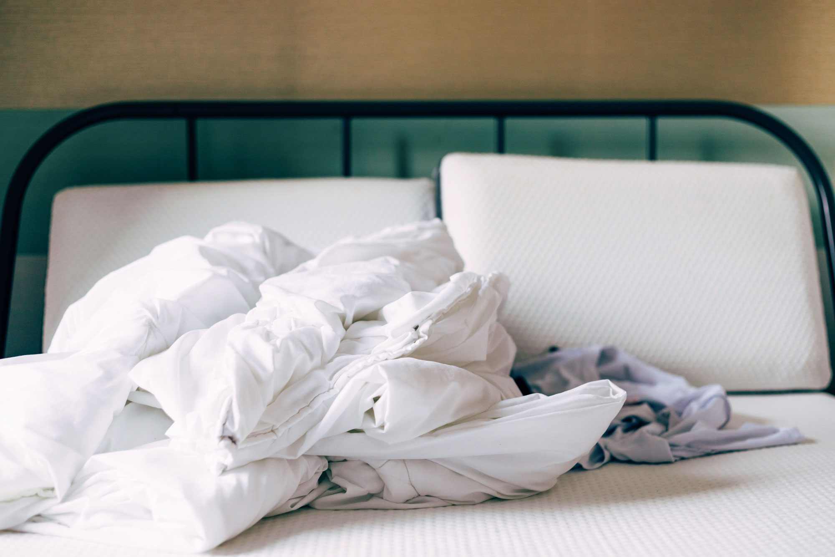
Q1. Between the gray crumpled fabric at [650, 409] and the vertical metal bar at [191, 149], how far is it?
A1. About 0.9 m.

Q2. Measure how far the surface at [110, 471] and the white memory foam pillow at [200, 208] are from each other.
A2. About 0.6 m.

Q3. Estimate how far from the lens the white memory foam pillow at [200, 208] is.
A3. About 1.3 m.

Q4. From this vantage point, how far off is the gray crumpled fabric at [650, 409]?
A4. About 1.1 m.

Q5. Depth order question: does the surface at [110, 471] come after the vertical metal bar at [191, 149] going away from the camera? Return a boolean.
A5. False

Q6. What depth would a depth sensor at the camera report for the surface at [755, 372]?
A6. About 1.2 m.

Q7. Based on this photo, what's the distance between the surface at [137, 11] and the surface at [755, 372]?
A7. About 1.2 m.

